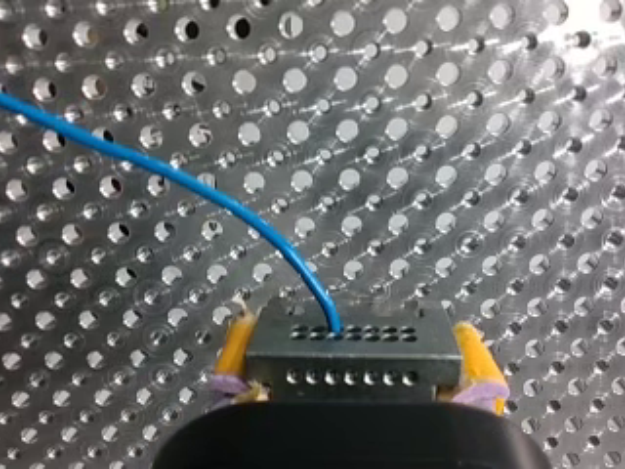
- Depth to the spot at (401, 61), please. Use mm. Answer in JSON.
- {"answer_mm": 222}
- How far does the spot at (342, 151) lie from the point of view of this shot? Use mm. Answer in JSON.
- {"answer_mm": 235}
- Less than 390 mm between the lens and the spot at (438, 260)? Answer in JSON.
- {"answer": true}
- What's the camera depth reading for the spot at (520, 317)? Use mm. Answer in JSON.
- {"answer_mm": 248}
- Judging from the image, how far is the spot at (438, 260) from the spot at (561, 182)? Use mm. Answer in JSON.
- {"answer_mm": 58}
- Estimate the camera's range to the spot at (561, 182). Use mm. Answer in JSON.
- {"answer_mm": 230}
